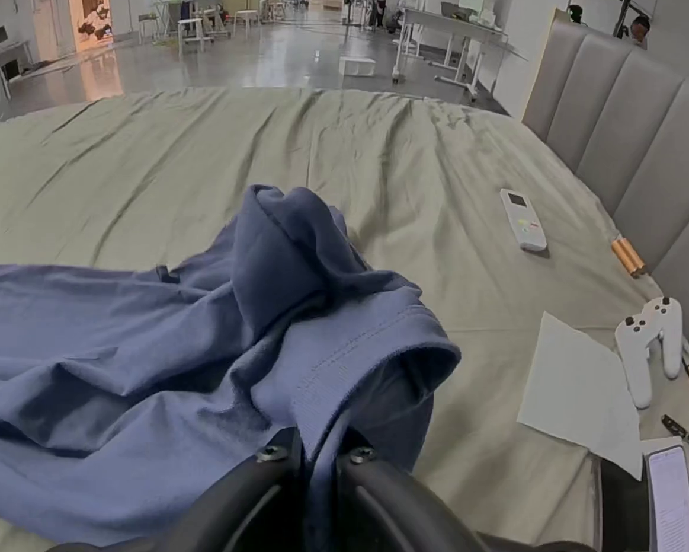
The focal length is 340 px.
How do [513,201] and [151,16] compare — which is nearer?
[513,201]

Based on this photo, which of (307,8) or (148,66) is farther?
(307,8)

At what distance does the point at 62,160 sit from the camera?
0.486m

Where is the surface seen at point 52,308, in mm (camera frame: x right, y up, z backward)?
(-301, -30, -259)

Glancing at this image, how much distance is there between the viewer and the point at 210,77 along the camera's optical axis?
262.9 cm

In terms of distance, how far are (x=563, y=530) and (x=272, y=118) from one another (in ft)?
2.543

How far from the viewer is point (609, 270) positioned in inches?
17.14

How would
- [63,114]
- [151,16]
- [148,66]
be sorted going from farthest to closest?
[151,16], [148,66], [63,114]

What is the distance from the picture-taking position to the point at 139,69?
302.9 cm

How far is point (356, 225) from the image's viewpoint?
41.4cm

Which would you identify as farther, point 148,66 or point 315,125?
point 148,66

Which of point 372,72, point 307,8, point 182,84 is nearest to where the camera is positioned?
point 182,84

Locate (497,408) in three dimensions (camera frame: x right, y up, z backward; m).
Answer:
(0.141, -0.118, -0.271)

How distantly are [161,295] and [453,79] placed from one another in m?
4.089

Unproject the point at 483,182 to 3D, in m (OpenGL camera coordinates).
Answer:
(0.245, 0.164, -0.546)

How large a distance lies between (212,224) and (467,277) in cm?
31.4

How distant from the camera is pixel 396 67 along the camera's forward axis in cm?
284.6

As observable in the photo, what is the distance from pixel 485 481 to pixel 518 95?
2.993 meters

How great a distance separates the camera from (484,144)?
0.675 meters

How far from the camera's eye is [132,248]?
346mm

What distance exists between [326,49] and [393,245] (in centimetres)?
442.0

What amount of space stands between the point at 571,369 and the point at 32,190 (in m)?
0.851

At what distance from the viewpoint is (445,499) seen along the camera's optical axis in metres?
0.214
